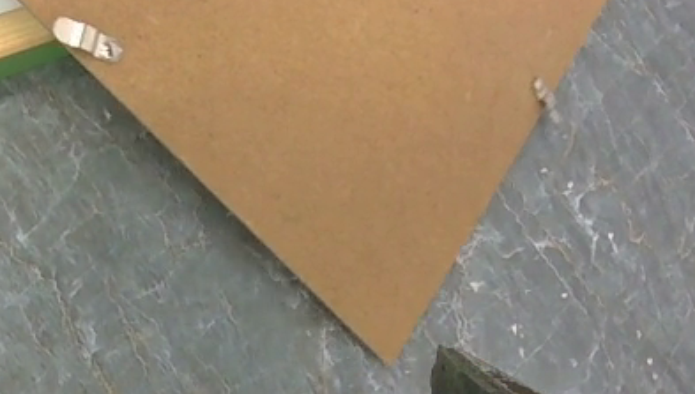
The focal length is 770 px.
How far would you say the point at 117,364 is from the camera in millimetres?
256

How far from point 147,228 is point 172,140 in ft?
0.141

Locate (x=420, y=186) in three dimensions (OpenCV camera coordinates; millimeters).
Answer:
(28, -4, 317)

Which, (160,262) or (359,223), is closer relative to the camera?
(160,262)

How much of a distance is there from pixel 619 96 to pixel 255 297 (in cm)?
22.4

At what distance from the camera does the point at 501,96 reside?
13.75 inches

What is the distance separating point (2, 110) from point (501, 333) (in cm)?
22.3

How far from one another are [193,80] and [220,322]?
0.292 feet

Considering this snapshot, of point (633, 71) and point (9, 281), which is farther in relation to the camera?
point (633, 71)

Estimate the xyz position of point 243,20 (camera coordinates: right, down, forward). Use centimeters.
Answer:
(-3.6, -6.0, 26.6)

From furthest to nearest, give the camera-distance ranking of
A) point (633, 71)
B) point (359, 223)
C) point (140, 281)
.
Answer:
point (633, 71)
point (359, 223)
point (140, 281)

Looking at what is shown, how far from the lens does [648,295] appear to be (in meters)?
0.386

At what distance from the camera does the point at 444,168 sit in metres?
0.326

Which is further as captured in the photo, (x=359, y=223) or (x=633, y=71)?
(x=633, y=71)

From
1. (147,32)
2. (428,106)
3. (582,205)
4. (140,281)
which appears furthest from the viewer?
(582,205)

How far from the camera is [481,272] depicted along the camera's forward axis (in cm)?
34.3

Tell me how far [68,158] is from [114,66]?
0.049 meters

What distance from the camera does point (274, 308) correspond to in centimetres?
29.1

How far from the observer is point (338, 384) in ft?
0.970

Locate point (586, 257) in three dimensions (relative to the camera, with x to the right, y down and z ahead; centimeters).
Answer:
(10.8, 2.9, 37.4)

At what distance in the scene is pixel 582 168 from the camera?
38.7 centimetres

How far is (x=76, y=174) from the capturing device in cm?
26.8

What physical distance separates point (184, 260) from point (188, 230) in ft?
0.038
